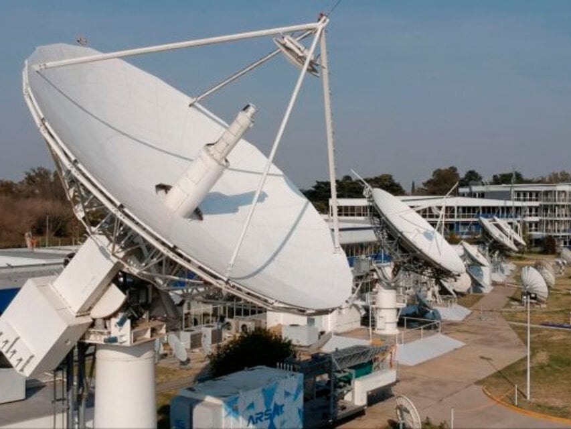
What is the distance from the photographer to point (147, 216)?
14.8 metres

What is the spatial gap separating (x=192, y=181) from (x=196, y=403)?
6.32 m

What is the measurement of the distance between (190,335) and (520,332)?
65.8 feet

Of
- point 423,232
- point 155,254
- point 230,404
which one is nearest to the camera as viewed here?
point 155,254

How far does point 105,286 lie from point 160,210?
2.34 meters

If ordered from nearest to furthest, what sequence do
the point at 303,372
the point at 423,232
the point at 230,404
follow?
the point at 230,404 < the point at 303,372 < the point at 423,232

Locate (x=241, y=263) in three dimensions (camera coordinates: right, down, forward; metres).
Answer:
(-1.06, 1.18, 16.83)

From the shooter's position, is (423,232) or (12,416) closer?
(12,416)

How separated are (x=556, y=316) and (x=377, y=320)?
15.5 meters

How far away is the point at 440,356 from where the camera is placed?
35.4 metres

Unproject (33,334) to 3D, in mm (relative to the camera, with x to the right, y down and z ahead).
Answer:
(-6029, 2862, 16876)

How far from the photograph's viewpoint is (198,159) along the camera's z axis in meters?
16.5

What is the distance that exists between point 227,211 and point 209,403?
17.2ft

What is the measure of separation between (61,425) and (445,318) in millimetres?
30001

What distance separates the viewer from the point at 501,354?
118 feet

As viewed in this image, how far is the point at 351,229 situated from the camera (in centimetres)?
5310

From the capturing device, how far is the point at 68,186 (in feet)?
51.2

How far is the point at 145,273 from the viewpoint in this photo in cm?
1567

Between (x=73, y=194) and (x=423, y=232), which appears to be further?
(x=423, y=232)

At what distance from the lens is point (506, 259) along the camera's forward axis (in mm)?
73456

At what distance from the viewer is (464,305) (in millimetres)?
53795

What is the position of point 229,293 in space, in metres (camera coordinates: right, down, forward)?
(-1.22, 1.75, 15.46)

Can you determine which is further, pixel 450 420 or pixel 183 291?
pixel 450 420
